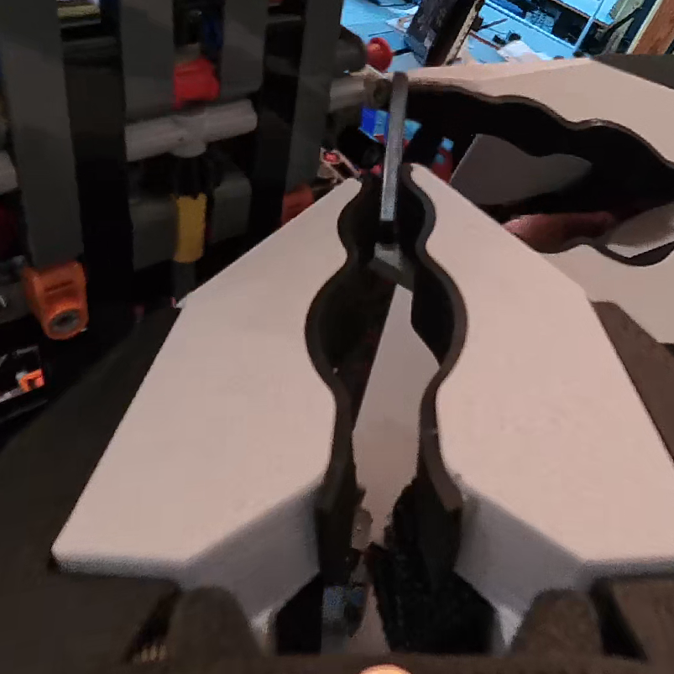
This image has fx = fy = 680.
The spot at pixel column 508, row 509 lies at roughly 7 cm from the camera.
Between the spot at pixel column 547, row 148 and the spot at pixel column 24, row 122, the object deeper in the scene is the spot at pixel column 547, row 148.
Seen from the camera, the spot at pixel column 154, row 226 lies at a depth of 11 cm.
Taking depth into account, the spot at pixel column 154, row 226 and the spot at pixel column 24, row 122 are 3 cm apart.
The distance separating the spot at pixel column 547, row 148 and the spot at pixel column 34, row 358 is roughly 12 cm.
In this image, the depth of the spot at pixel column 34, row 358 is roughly 12 cm.
